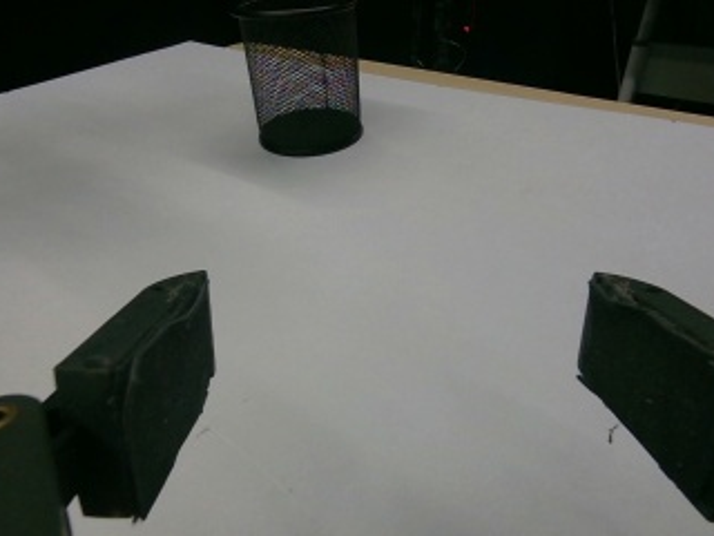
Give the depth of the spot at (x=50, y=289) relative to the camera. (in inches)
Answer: 9.9 inches
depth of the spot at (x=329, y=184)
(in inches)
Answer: 12.8 inches
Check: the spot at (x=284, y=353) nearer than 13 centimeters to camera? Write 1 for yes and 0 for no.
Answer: 0
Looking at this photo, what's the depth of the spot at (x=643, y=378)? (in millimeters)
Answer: 80 millimeters
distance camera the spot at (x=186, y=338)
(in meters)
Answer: 0.078 meters
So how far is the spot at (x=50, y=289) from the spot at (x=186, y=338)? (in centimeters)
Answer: 22.0 centimeters
